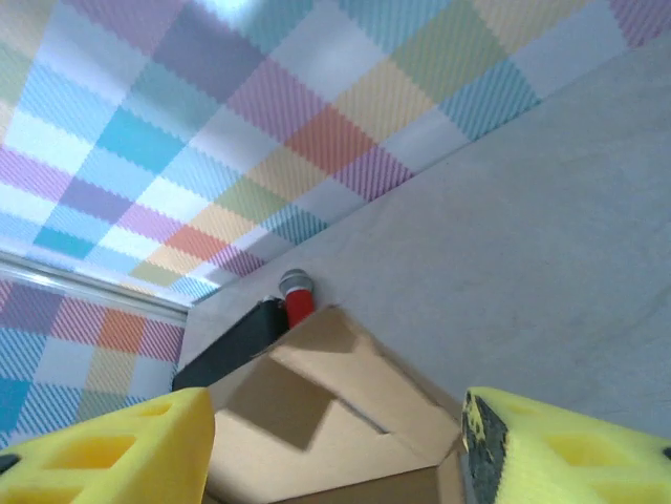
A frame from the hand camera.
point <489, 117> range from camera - 19.0 in.
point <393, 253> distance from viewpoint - 21.4 in.
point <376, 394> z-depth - 10.2 in.
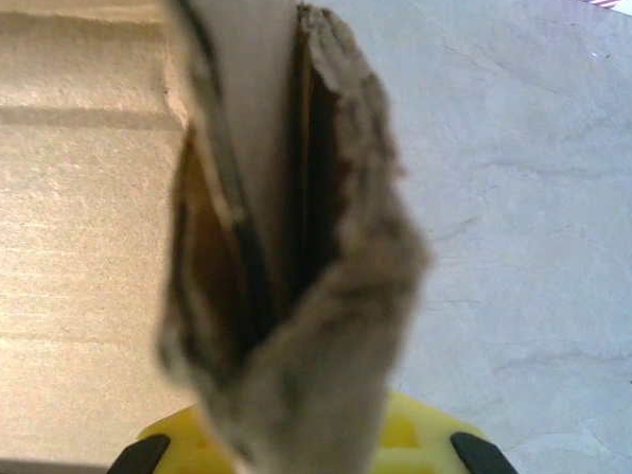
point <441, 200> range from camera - 13.9 in.
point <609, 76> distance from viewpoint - 16.4 in.
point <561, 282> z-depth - 14.7 in.
